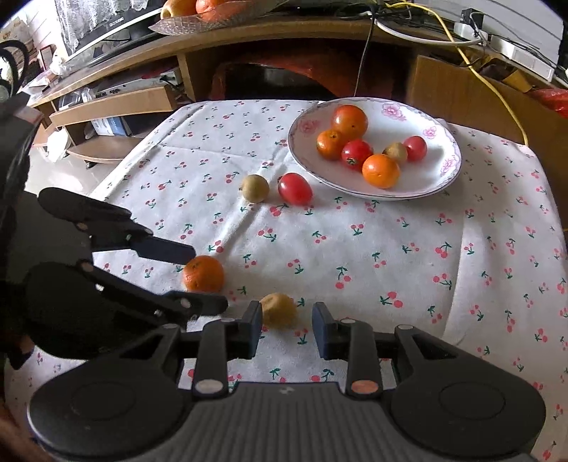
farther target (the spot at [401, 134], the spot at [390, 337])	The spot at [401, 134].
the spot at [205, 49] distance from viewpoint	404 millimetres.
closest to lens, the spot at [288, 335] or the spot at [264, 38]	The spot at [288, 335].
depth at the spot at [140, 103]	449 millimetres.
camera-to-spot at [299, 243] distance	228 millimetres.
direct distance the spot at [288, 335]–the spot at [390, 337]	108 millimetres.
